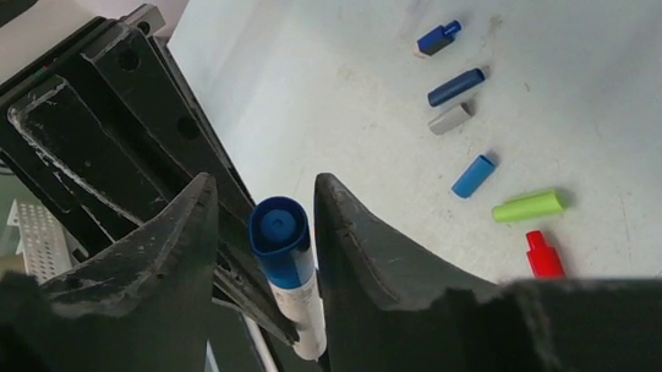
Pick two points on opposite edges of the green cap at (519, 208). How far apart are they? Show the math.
Real size: about 4.0 cm
Edges: (493, 215), (560, 199)
Size in the image = sqrt((560 - 493)^2 + (215 - 199)^2) = 69 px
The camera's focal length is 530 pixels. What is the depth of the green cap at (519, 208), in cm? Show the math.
Depth = focal length * real size / size in the image = 530 * 4.0 / 69 = 30.7 cm
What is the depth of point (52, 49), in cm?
18.7
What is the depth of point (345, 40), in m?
0.495
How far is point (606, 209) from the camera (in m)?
0.286
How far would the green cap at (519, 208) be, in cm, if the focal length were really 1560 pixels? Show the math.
Depth = focal length * real size / size in the image = 1560 * 4.0 / 69 = 90.4 cm
